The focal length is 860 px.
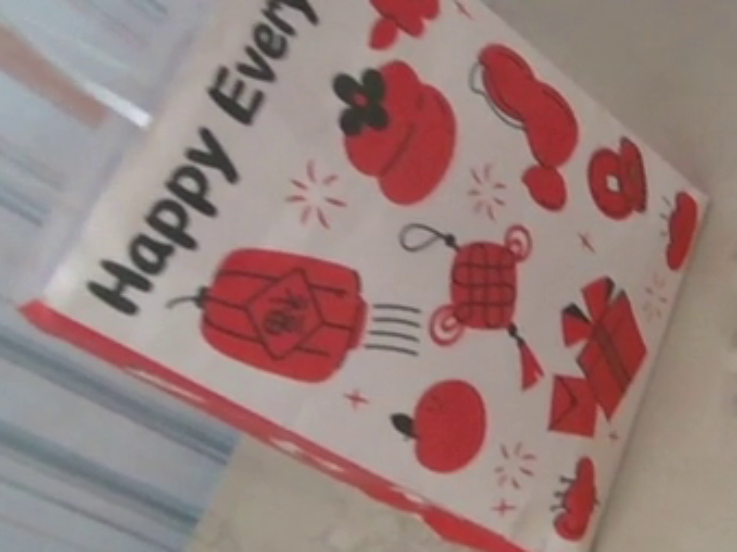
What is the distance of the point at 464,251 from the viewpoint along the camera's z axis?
342mm

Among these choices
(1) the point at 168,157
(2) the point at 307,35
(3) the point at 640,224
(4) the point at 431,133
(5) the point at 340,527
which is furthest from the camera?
(5) the point at 340,527

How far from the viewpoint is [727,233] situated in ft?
1.388

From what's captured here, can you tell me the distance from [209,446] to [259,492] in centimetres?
15.8

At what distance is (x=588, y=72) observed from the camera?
2.027 ft

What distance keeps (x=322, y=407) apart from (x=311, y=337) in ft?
0.090

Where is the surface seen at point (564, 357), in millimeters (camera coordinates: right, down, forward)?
(85, 36, 368)

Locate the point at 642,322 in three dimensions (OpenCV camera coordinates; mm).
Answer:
(132, 23, 406)

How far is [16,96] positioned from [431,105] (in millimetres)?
545

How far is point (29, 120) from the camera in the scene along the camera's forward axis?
768 mm

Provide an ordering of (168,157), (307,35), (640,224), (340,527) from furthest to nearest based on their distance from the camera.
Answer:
(340,527) → (640,224) → (307,35) → (168,157)

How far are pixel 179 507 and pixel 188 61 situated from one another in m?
0.617

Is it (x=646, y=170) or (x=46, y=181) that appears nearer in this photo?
(x=646, y=170)

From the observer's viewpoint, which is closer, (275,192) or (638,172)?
(275,192)

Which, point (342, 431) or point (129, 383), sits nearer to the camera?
point (342, 431)

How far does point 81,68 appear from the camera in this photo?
792 mm

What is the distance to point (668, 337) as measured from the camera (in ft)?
1.375

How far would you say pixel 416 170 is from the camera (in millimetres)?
332

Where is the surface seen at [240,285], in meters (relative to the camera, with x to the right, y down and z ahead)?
(-0.045, 0.004, 0.301)

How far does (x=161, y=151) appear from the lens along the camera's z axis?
285 millimetres

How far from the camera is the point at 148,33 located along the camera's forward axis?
823 mm

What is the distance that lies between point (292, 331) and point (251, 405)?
1.21 inches

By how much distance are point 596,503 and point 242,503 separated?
1.281ft
